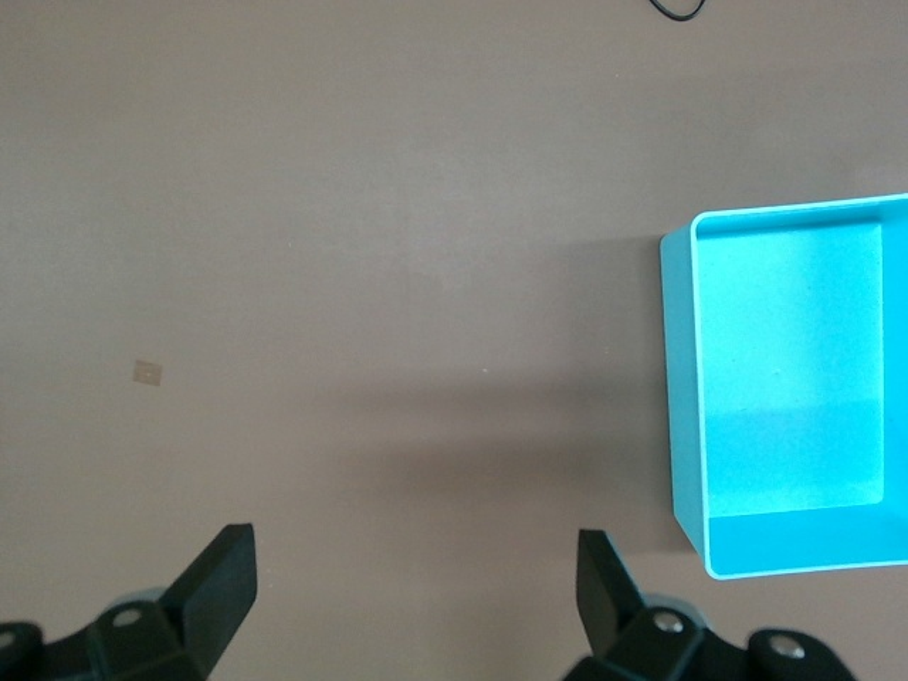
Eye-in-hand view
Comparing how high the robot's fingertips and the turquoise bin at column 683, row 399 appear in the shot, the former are lower.
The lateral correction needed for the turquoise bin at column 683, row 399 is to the right.
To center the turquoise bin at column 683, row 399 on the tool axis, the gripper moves 0.227 metres to the right and 0.035 metres down.
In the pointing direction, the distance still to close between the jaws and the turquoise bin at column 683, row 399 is 0.349 metres.
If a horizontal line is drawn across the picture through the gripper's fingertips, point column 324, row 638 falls below it.
